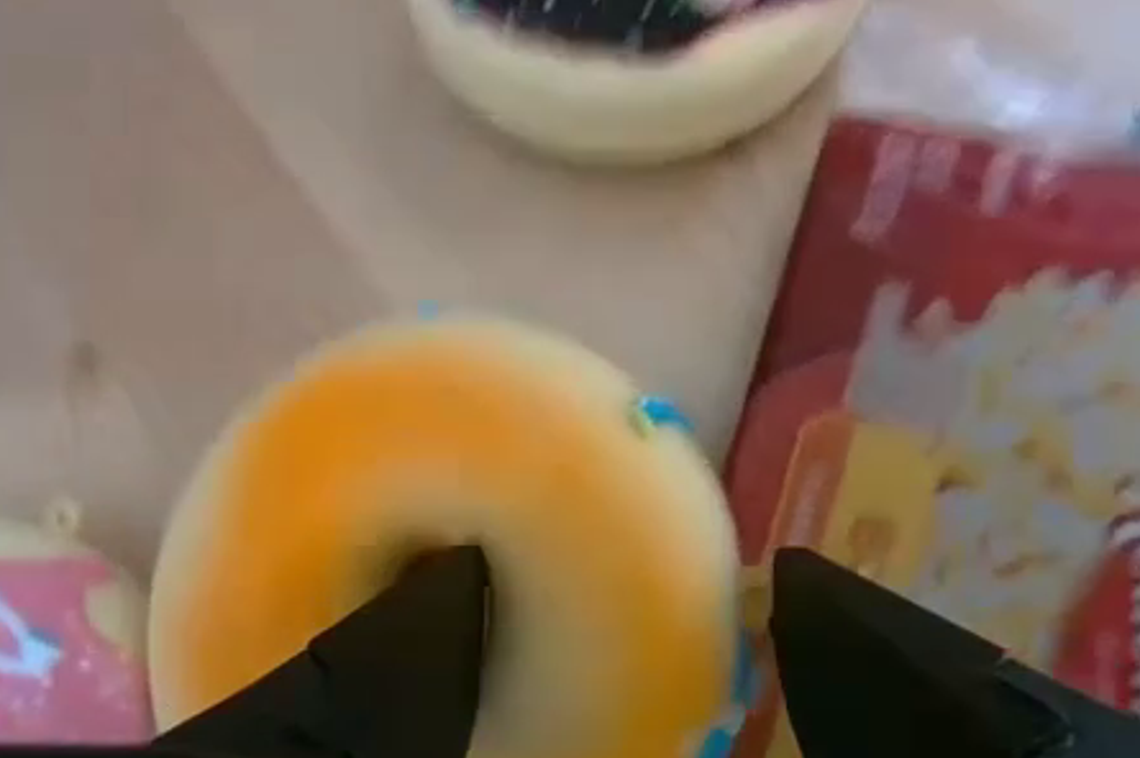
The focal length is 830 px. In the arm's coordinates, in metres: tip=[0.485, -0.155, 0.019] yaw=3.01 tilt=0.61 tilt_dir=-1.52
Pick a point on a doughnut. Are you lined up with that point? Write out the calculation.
Doughnut: at (452, 431)
Going straight down, the gripper lands at: (624, 585)
Error right in the picture ~ -0.021 m
Error up in the picture ~ 0.018 m
Picture right, in the arm's axes = (cos(yaw), sin(yaw)) = (cos(3.01), sin(3.01)) = (-0.991, 0.131)
Picture up, in the arm's axes = (-sin(yaw), cos(yaw)) = (-0.131, -0.991)
Move = error right * picture right + error up * picture up = -0.021 * (-0.991, 0.131) + 0.018 * (-0.131, -0.991) = (0.018, -0.021) m
Goal = tip + move = (0.485, -0.155) + (0.018, -0.021) = (0.503, -0.176) m
Length of the move = sqrt(0.018**2 + (-0.021)**2) = 0.028 m
Lined up (within 0.02 m)? 0.028 >= 0.02, so no
